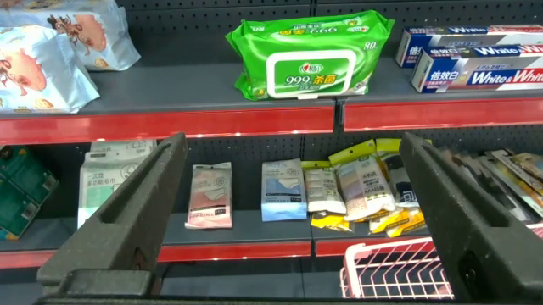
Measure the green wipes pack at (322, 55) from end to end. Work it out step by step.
True size: about 16.8 cm
Edge pixels: (244, 61), (380, 51)
Apparent size = sqrt((380 - 244)^2 + (61 - 51)^2) = 136 px
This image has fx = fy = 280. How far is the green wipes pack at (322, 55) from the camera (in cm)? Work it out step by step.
Depth = focal length * true size / apparent size = 280 * 16.8 / 136 = 34.6 cm
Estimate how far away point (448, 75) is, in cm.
38.4
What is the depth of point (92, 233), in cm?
7.6
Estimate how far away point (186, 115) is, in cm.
39.2
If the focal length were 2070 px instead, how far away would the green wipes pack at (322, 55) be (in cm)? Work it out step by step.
Depth = focal length * true size / apparent size = 2070 * 16.8 / 136 = 255.7 cm
